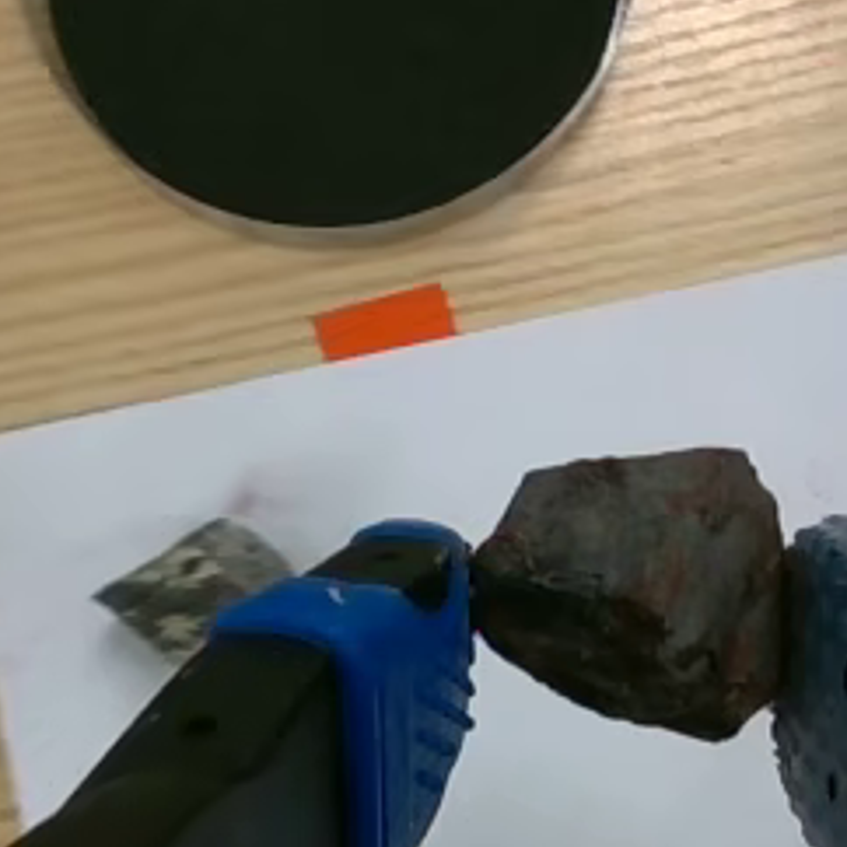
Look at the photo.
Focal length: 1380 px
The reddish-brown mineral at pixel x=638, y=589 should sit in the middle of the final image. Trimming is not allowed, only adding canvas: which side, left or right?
right
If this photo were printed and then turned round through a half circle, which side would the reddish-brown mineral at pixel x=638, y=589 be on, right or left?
left
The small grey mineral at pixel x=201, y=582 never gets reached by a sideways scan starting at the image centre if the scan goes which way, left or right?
right
